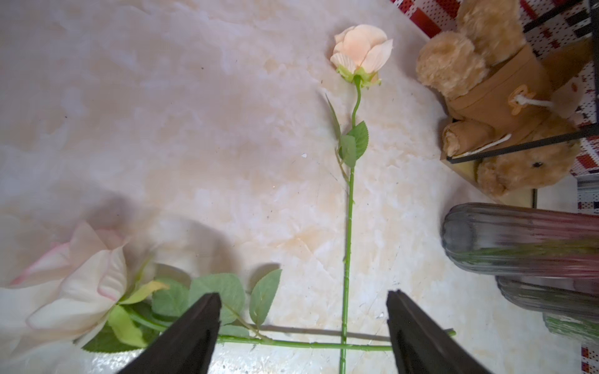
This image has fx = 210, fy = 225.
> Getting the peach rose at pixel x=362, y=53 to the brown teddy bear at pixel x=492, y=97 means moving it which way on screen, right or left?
right
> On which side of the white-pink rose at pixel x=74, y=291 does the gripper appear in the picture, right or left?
right
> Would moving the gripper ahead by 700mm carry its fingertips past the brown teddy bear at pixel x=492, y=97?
yes
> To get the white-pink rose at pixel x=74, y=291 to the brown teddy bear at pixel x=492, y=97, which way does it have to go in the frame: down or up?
up
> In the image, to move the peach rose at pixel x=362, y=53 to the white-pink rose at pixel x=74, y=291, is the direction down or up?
down
